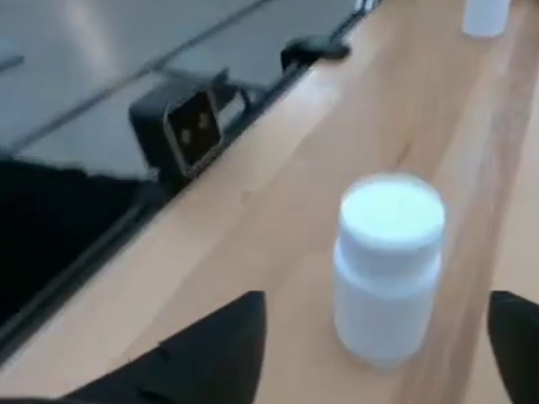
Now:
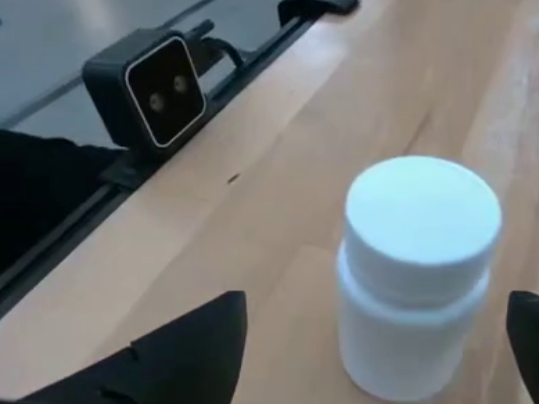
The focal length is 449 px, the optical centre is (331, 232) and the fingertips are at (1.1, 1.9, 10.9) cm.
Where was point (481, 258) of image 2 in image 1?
[432, 245]
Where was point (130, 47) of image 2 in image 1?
[167, 95]
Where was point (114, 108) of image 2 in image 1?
[153, 142]
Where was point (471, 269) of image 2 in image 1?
[426, 253]
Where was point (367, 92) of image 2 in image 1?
[358, 126]
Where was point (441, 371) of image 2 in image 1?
[412, 335]
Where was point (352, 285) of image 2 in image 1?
[345, 270]
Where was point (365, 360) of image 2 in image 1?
[355, 327]
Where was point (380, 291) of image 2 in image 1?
[365, 272]
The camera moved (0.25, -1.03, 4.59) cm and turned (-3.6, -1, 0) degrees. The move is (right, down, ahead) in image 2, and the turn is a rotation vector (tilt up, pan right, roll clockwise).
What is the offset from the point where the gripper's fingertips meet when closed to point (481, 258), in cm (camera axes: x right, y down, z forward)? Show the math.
Same point in image 1: (432, 245)
Lens distortion: small
Corrected for the turn = (432, 245) rotated by (3.6, 1, 0) degrees = (440, 217)
Parallax in x = 440 - 481 = -41 px
Pixels from centre = 440 - 331 = 109 px
Depth = (focal length * move right - pixels from centre * move ahead) / parallax = (449 * 0.25 - 109 * 4.59) / (-41) = (112.25 - 500.31) / (-41) = -388.06 / (-41) = 9.5 cm
Right of the camera = (x - centre x) * depth / focal length = (481 - 331) * 9.5 / 449 = 3.2 cm
Down from the camera = (y - centre y) * depth / focal length = (258 - 232) * 9.5 / 449 = 0.6 cm
From the fingertips = (right, down, depth) - fingertips = (3.2, 0.6, 9.5) - (1.1, 1.9, 10.9) = (2.1, -1.3, -1.4) cm
Between the fingers? maybe
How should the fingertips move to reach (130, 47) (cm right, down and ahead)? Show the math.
Same point in image 1: (167, 95)
Lens distortion: small
Corrected for the turn = (167, 95) rotated by (3.6, 1, 0) degrees = (172, 64)
Parallax in x = 172 - 130 = 42 px
Pixels from centre = 172 - 331 = -159 px
Depth = (focal length * move right - pixels from centre * move ahead) / parallax = (449 * 0.25 - (-159) * 4.59) / 42 = (112.25 - (-729.81)) / 42 = 842.06 / 42 = 20.0 cm
Right of the camera = (x - centre x) * depth / focal length = (130 - 331) * 20.0 / 449 = -9.0 cm
Down from the camera = (y - centre y) * depth / focal length = (47 - 232) * 20.0 / 449 = -8.2 cm
From the fingertips = (right, down, depth) - fingertips = (-9.0, -8.2, 20.0) - (1.1, 1.9, 10.9) = (-10.1, -10.1, 9.1) cm
Between the fingers? no
